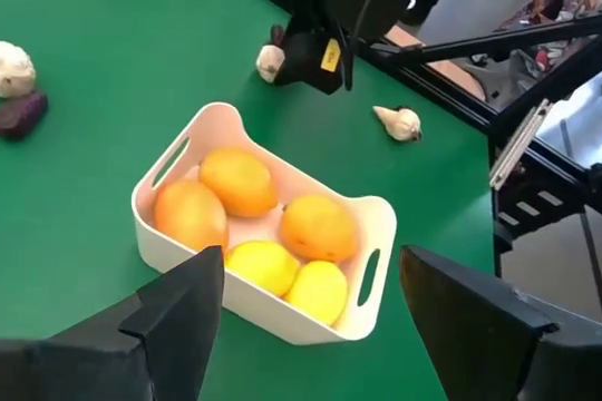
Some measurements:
How far are you from the whitish garlic bulb located at [270, 60]? Measure from the fingertips.
(A) 38.6 cm
(B) 156.1 cm
(C) 19.2 cm
(D) 77.6 cm
Answer:
A
Find the left/right offset of the yellow lemon located at [258, 260] relative to the tips of the gripper.
(A) left: 2.6 cm
(B) right: 2.6 cm
Answer:
A
from the fingertips, is the knobbly white garlic bulb located at [2, 67] under 21 cm away
(A) No
(B) Yes
Answer:
A
What's the fingertip-to-target distance if the target is the dark purple vegetable located at [15, 117]?
(A) 48.2 cm
(B) 75.7 cm
(C) 19.6 cm
(D) 30.7 cm
Answer:
D
Distance the end effector must still advance to come level with the yellow lemon located at [258, 260]?
(A) 3.7 cm
(B) 1.8 cm
(C) 7.6 cm
(D) 15.5 cm
Answer:
D
